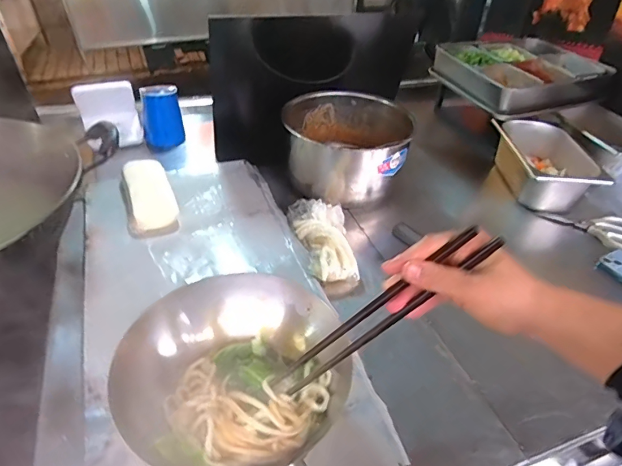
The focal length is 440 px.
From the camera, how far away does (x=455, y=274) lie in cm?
34.9

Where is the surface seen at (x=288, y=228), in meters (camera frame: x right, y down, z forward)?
(-0.040, -0.008, 0.764)

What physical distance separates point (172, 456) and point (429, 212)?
83.2 centimetres

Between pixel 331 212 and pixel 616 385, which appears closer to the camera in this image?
pixel 616 385

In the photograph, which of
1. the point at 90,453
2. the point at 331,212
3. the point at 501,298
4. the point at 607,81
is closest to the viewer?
the point at 501,298

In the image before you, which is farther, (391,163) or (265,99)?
(265,99)

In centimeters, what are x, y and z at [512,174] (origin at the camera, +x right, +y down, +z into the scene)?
(40.7, -11.9, 89.3)

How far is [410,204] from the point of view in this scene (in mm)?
1095

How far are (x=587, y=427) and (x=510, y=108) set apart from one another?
63.3 cm

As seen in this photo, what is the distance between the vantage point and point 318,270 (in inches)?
26.98

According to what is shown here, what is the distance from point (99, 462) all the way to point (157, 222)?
37.3 centimetres

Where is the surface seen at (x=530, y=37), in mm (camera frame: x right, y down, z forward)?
(571, -511, 1150)

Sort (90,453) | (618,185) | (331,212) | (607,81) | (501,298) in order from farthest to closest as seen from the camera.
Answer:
(607,81), (618,185), (331,212), (90,453), (501,298)

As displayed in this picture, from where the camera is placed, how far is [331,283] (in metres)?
0.687

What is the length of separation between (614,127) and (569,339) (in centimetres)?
88.1

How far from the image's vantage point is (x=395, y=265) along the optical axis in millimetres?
363

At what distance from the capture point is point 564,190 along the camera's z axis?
0.816m

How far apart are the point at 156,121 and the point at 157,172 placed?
187mm

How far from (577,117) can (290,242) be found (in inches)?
28.09

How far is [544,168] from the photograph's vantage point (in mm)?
936

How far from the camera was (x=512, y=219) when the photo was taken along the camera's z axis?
868 mm

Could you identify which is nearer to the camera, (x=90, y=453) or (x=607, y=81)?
(x=90, y=453)

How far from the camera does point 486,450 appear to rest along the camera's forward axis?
0.499 metres
